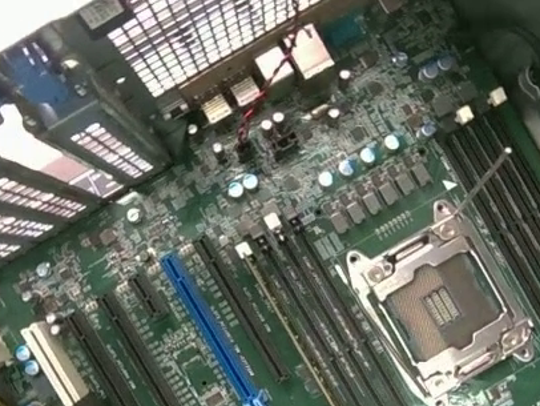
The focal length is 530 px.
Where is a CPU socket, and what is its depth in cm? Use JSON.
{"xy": [444, 313], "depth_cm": 29.0}
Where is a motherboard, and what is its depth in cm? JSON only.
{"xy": [371, 260], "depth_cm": 28.9}
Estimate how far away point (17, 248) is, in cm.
27.4
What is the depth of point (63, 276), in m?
0.288
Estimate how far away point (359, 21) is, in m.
0.284
